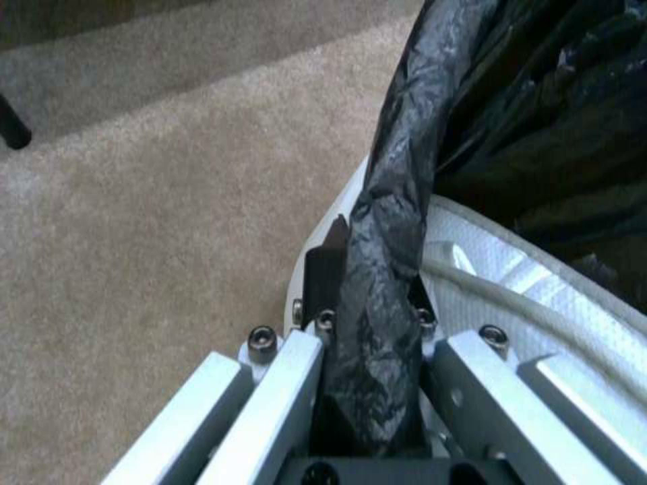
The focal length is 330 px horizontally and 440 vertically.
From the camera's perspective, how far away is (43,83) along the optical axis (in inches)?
16.96

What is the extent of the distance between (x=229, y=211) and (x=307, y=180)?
11.4 centimetres

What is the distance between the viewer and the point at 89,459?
317 mm

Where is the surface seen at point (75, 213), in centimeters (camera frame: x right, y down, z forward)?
(-29.1, -2.4, 38.8)

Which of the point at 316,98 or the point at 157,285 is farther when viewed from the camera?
the point at 316,98

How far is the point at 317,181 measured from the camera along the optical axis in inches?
18.64

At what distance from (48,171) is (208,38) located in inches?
10.23

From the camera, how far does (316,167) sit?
0.48 m

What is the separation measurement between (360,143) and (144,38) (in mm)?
343

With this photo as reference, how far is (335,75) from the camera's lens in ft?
1.79

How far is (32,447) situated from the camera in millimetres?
311

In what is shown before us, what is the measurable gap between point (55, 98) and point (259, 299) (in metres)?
0.33

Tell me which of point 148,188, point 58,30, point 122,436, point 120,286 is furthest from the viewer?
point 58,30

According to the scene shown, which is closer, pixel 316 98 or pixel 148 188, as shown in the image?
pixel 148 188

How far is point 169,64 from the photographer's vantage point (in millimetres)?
483

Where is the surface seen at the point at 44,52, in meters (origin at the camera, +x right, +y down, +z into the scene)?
(-0.376, -0.190, 0.446)

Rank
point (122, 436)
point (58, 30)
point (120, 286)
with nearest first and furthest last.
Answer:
point (122, 436) → point (120, 286) → point (58, 30)

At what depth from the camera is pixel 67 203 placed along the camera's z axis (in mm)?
390

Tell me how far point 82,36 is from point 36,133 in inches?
5.15

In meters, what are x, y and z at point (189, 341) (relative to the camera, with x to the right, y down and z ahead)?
(-0.149, 0.086, 0.370)

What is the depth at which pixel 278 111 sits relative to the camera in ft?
1.64

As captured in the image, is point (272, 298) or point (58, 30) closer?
point (272, 298)

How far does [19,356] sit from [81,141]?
0.661ft
